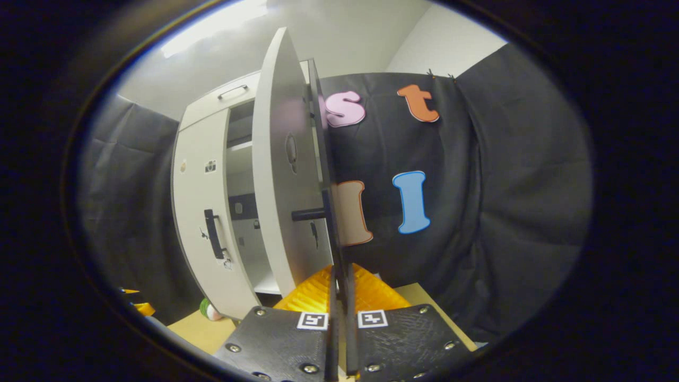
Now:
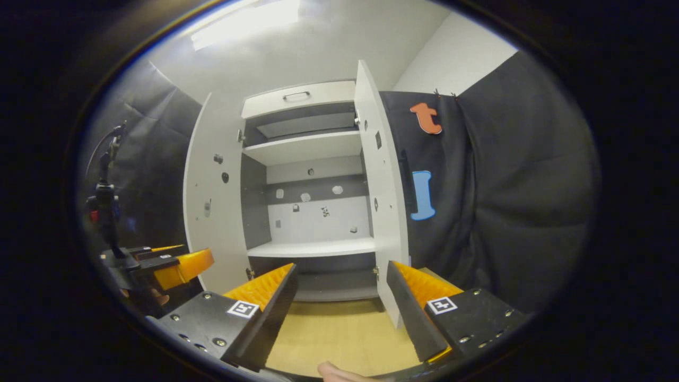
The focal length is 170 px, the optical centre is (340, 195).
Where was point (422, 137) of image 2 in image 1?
[413, 127]
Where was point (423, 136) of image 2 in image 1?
[415, 125]
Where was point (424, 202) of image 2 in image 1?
[415, 211]
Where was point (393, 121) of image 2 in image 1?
[374, 108]
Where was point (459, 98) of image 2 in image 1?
[458, 80]
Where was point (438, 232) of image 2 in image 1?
[434, 245]
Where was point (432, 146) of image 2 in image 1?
[426, 138]
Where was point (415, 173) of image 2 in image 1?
[402, 175]
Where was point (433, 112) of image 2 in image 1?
[426, 96]
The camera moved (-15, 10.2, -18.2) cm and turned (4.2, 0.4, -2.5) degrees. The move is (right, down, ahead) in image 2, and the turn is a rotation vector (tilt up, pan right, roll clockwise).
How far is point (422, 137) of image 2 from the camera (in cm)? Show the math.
Same point in image 1: (413, 127)
Lens distortion: too large to triangulate
Depth ≈ 93.0 cm
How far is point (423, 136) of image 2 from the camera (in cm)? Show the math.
Same point in image 1: (415, 125)
Lens distortion: too large to triangulate
Depth ≈ 93.2 cm
